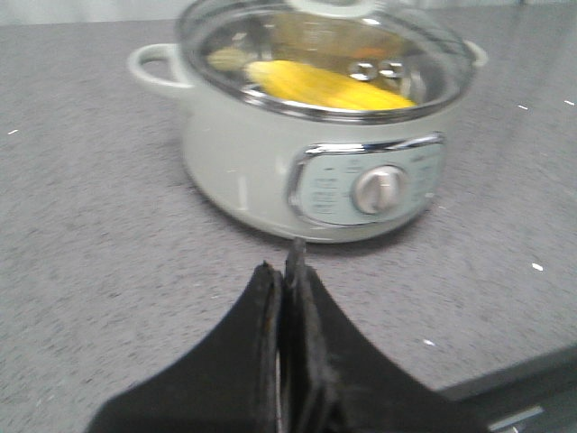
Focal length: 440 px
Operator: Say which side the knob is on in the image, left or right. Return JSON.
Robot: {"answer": "right"}
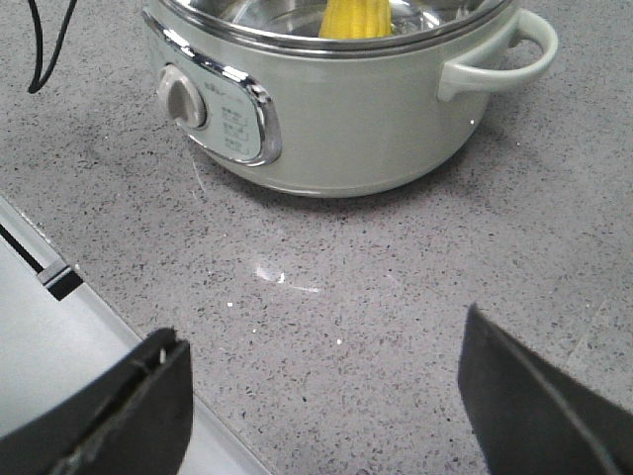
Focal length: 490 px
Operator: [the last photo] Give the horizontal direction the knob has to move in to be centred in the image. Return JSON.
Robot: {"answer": "right"}
